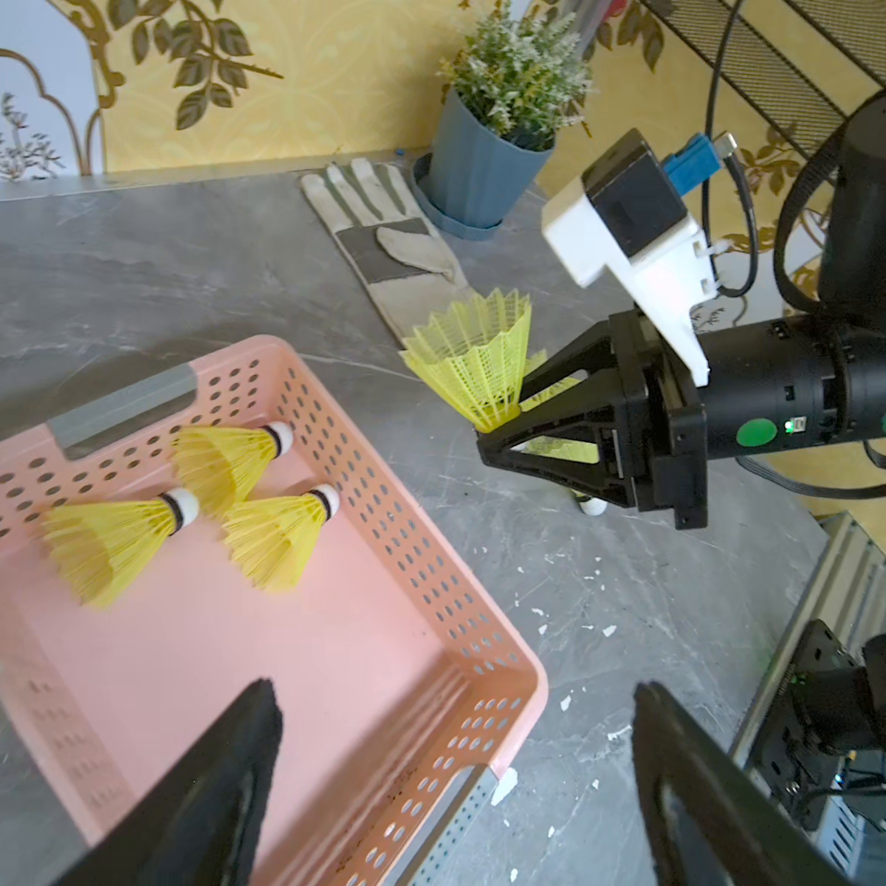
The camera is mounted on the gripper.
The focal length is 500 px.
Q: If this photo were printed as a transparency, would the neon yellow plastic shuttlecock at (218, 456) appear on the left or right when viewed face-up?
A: left
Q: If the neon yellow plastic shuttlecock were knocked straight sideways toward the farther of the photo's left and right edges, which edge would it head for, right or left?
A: right
